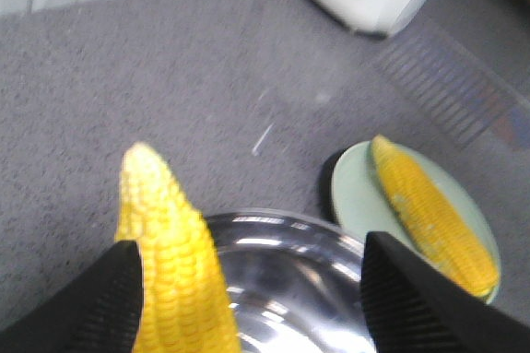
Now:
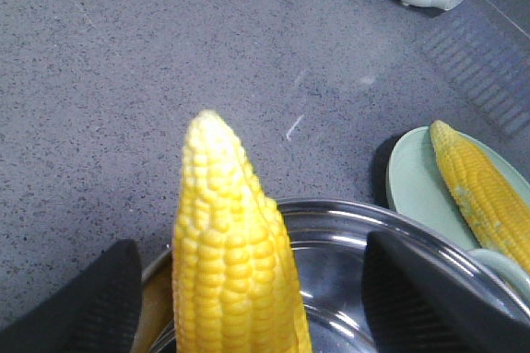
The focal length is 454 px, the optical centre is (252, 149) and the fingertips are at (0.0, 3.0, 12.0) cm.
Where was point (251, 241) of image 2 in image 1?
[175, 244]
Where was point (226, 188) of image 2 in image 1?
[154, 203]
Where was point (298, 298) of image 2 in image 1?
[220, 288]
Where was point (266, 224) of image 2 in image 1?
[189, 230]
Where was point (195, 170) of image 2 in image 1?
[129, 190]
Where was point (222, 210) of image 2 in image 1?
[151, 221]
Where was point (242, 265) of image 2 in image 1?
[169, 263]
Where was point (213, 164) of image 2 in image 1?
[143, 185]
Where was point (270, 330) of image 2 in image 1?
[194, 314]
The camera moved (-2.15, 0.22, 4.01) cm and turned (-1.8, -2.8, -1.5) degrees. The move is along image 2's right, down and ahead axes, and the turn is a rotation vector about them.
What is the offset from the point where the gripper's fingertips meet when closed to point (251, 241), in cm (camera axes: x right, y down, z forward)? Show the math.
Same point in image 1: (175, 244)
Lens distortion: small
Without the rotation = (175, 244) rotated by (1.8, 2.8, 1.5) degrees = (196, 227)
Shift in x = 196 - 251 = -55 px
Pixels from centre = 196 - 252 = -56 px
Depth = (focal length · move right - pixels from centre · move ahead) / shift = (454 · (-2.15) - (-56) · 4.01) / (-55) = (-976.1 - (-224.56)) / (-55) = -751.54 / (-55) = 13.7 cm
Right of the camera = (x - centre x) · depth / focal length = (251 - 252) · 13.7 / 454 = 0.0 cm
Down from the camera = (y - centre y) · depth / focal length = (241 - 149) · 13.7 / 454 = 2.8 cm
Offset = (right, down, depth) - fingertips = (0.0, 2.8, 13.7) - (0.0, 3.0, 12.0) = (0.0, -0.2, 1.7) cm
Between the fingers? no
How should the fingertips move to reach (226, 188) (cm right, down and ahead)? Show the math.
Same point in image 1: (154, 203)
Lens distortion: small
Without the rotation = (154, 203) rotated by (1.8, 2.8, 1.5) degrees = (176, 186)
Shift in x = 176 - 226 = -50 px
Pixels from centre = 176 - 252 = -76 px
Depth = (focal length · move right - pixels from centre · move ahead) / shift = (454 · (-2.15) - (-76) · 4.01) / (-50) = (-976.1 - (-304.76)) / (-50) = -671.34 / (-50) = 13.4 cm
Right of the camera = (x - centre x) · depth / focal length = (226 - 252) · 13.4 / 454 = -0.8 cm
Down from the camera = (y - centre y) · depth / focal length = (188 - 149) · 13.4 / 454 = 1.2 cm
Offset = (right, down, depth) - fingertips = (-0.8, 1.2, 13.4) - (0.0, 3.0, 12.0) = (-0.8, -1.8, 1.4) cm
Between the fingers? no
